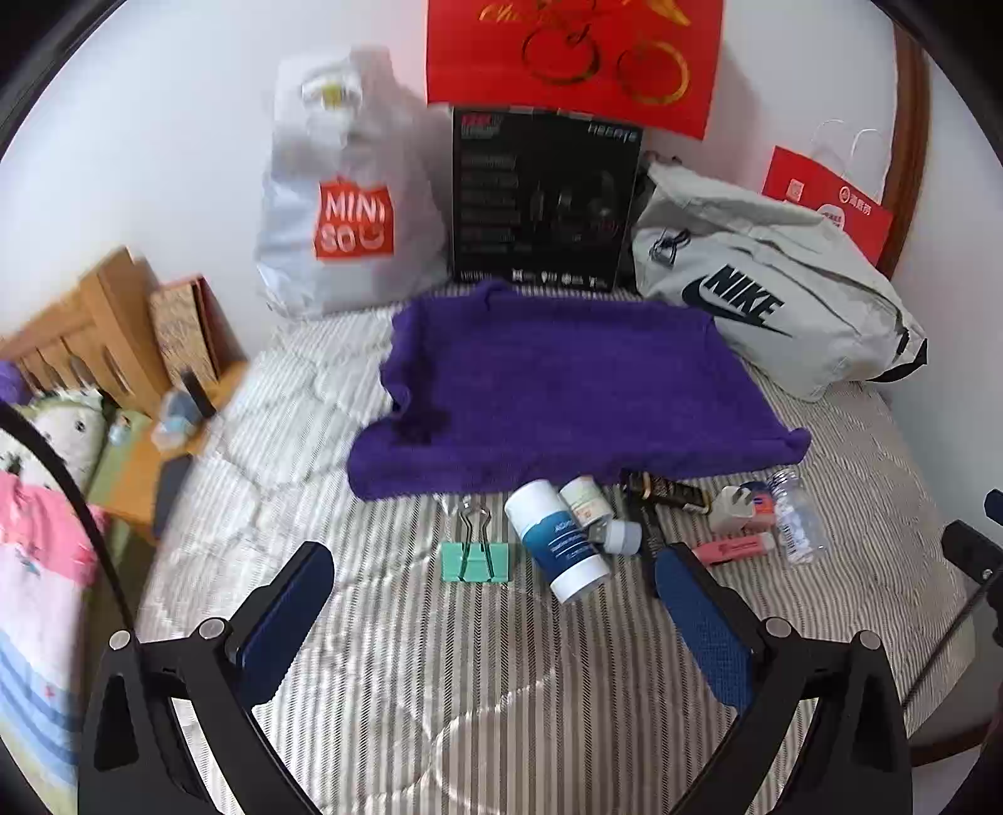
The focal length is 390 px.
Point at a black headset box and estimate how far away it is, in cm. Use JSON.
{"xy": [541, 182], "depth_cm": 36.4}
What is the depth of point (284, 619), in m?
0.074
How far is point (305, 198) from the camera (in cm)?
31.3
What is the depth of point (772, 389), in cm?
37.0
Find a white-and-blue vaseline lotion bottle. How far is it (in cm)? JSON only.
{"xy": [548, 530], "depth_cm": 22.3}
